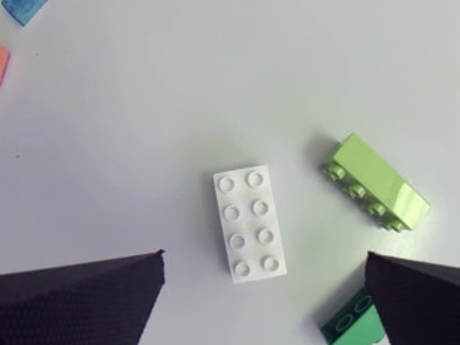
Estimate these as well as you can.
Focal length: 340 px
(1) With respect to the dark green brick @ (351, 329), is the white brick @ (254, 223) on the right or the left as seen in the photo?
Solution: left
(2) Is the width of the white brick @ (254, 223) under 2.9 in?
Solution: yes
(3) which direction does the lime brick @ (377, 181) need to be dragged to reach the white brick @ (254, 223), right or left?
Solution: left
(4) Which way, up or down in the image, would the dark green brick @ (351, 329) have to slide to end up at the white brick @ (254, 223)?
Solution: up
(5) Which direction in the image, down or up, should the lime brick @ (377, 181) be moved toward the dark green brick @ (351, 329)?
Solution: down
